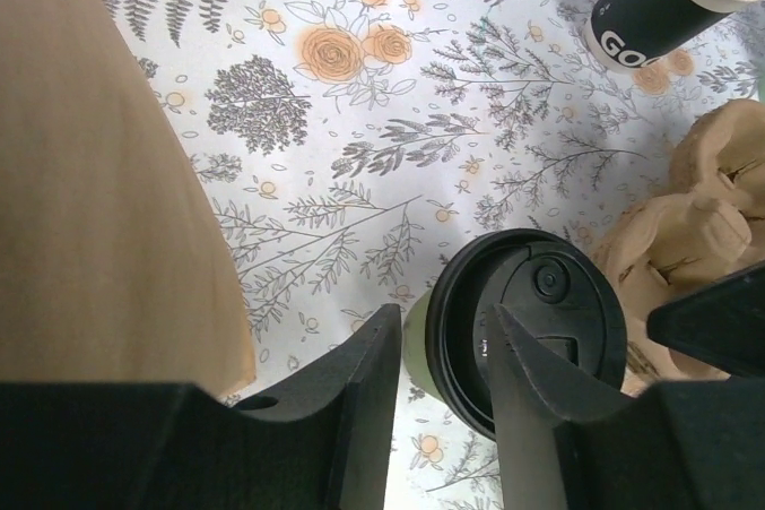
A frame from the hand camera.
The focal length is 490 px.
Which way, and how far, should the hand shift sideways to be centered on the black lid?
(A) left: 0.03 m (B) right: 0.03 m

B

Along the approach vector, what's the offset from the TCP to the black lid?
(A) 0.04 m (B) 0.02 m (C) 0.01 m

A

